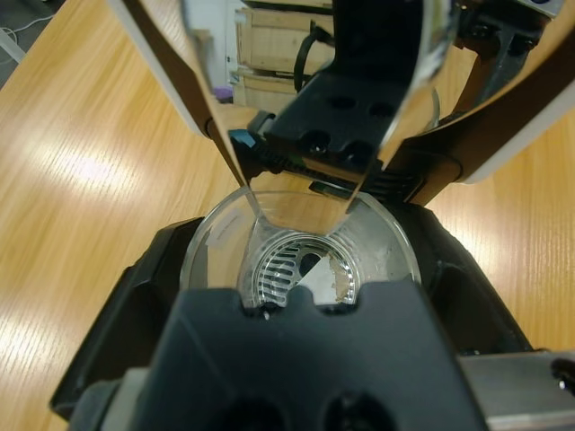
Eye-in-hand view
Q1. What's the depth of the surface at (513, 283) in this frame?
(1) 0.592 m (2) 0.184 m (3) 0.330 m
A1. (2) 0.184 m

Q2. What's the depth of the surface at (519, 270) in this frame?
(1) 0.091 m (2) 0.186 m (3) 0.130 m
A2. (2) 0.186 m

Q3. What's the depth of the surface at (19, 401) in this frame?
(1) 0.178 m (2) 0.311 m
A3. (1) 0.178 m

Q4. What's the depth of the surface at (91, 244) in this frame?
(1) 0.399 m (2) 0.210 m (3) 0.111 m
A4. (2) 0.210 m

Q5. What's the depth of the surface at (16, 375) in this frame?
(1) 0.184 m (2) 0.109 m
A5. (1) 0.184 m

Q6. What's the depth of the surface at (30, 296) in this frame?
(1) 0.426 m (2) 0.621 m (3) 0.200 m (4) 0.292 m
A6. (3) 0.200 m

